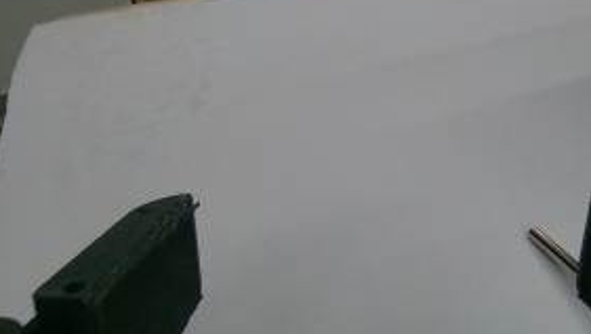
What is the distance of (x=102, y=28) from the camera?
16.23 inches

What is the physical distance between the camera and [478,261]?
0.633ft

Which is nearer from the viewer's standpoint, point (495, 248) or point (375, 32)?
point (495, 248)

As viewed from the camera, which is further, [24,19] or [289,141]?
[24,19]

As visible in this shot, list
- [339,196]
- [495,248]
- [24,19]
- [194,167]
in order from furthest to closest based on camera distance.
[24,19], [194,167], [339,196], [495,248]

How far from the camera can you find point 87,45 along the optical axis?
0.389 meters

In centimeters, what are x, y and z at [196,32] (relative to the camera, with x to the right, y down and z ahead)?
(-8.0, -11.1, 39.0)

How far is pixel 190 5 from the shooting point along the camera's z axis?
0.434 meters

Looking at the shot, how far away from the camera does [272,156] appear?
0.261 metres

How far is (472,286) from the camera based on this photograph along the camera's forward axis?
184 millimetres

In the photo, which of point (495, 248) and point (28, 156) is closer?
point (495, 248)

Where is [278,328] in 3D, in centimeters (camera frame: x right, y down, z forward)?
(-0.6, 6.5, 18.0)

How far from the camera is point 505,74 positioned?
11.91 inches

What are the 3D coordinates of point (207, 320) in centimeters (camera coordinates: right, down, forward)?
(-3.6, 6.3, 18.7)

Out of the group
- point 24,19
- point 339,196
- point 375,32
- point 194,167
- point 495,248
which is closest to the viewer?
point 495,248

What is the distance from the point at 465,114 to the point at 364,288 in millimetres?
140

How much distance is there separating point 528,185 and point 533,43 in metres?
0.159

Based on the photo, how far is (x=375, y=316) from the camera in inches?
7.06

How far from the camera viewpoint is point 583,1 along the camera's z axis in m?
0.375

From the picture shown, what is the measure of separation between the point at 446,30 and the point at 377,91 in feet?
0.338

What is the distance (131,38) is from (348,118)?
21.3 cm

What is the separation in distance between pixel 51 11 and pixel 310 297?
1322 millimetres

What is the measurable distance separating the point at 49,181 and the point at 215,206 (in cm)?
10.1
